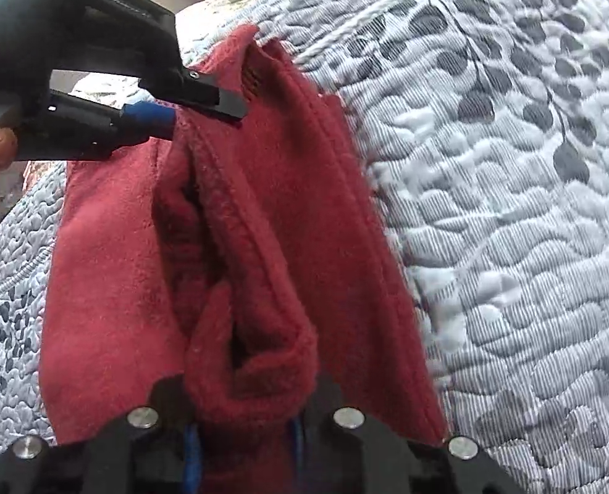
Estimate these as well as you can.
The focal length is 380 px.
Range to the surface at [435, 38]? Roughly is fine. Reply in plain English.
Depth: 20 cm.
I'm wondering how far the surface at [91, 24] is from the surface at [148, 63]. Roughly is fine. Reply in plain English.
approx 3 cm
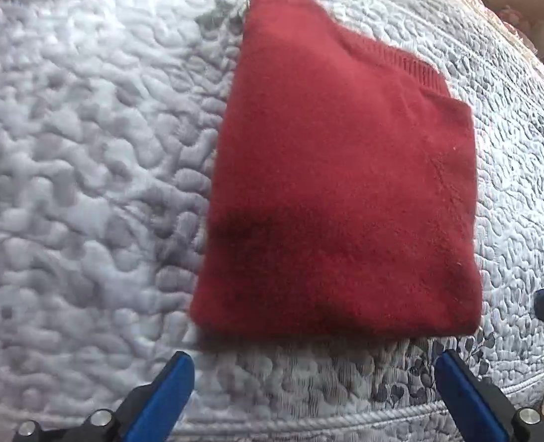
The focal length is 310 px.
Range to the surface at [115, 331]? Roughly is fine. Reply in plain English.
Depth: 13 cm.
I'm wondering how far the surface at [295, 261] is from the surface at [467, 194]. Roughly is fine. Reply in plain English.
approx 16 cm
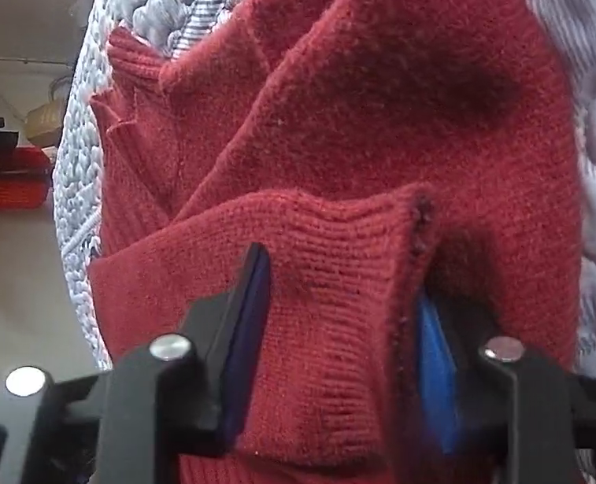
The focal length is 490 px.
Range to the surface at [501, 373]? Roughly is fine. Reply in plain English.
Depth: 7 cm.
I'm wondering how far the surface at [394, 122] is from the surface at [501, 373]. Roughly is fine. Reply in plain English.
approx 7 cm
